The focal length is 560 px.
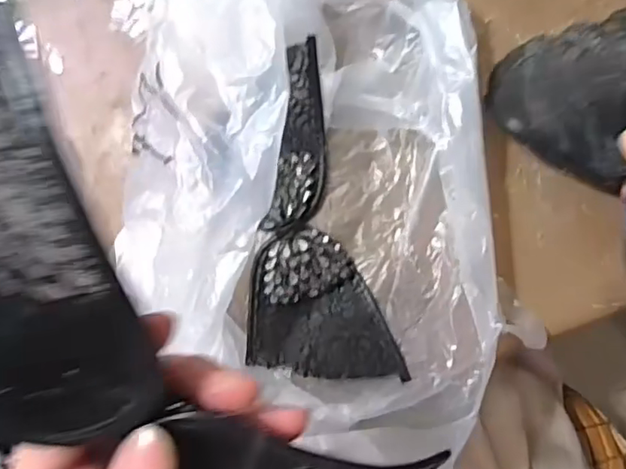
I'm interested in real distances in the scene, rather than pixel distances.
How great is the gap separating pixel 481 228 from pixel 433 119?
0.065m

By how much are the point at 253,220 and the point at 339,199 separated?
3.64 inches

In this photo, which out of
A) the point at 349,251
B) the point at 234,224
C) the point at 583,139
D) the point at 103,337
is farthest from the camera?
the point at 349,251

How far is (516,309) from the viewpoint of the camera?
345 millimetres

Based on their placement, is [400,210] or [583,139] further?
[400,210]

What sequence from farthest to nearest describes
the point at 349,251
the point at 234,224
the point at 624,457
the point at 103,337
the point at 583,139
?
the point at 624,457, the point at 349,251, the point at 583,139, the point at 234,224, the point at 103,337

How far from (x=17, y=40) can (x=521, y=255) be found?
363 millimetres

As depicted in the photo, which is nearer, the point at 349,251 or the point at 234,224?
the point at 234,224

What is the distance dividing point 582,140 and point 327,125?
5.87 inches

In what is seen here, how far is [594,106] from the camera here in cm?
31.4

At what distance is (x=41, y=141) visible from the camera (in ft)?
0.422

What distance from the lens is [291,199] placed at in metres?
0.350

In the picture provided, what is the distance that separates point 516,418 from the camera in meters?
0.461

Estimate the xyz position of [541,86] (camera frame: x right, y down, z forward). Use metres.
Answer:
(0.131, -0.085, 0.323)

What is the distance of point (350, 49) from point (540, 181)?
14.5 centimetres

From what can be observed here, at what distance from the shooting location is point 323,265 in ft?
1.152

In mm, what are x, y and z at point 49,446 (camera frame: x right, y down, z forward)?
(-80, 64, 170)

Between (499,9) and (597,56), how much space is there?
8.1 cm

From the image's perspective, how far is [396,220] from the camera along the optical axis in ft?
1.179

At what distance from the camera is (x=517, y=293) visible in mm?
352

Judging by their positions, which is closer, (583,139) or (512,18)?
(583,139)

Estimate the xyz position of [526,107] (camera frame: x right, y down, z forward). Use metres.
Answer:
(0.125, -0.074, 0.329)

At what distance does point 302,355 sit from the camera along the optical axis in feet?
1.136
